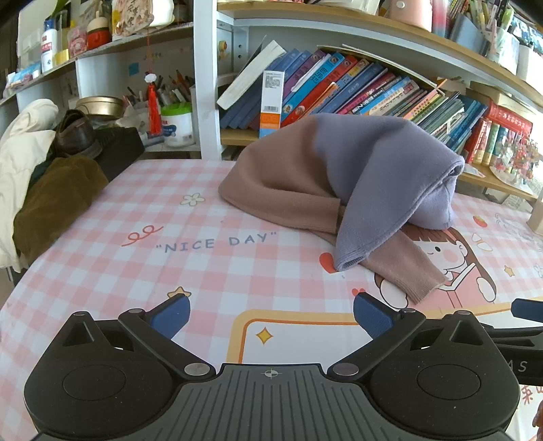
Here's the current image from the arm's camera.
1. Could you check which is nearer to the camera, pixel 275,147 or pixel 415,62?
Pixel 275,147.
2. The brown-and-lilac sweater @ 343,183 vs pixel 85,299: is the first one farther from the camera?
Yes.
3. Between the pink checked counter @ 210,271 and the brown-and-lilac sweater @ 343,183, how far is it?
About 0.195 metres.
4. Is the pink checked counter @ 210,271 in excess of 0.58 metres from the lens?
No.
